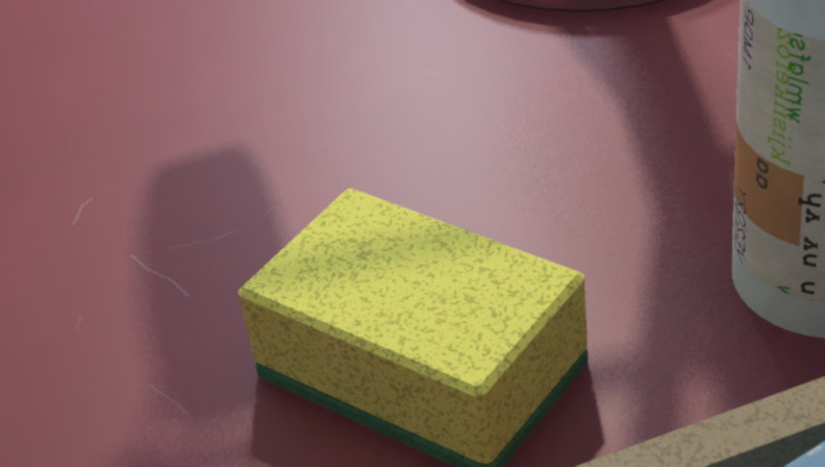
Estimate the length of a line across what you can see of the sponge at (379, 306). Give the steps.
True span ≈ 9.7 cm
Edge pixels: (272, 258), (564, 391)
Apparent span = √((564 − 272)² + (391 − 258)²) = 321 px
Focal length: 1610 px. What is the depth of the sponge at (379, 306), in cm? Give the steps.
Depth = focal length × true span / apparent span = 1610 × 9.7 / 321 = 48.7 cm
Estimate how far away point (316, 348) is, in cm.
47.6
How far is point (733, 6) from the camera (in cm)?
64.1
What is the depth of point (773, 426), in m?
0.311
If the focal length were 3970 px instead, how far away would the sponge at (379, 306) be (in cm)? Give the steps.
Depth = focal length × true span / apparent span = 3970 × 9.7 / 321 = 120.0 cm
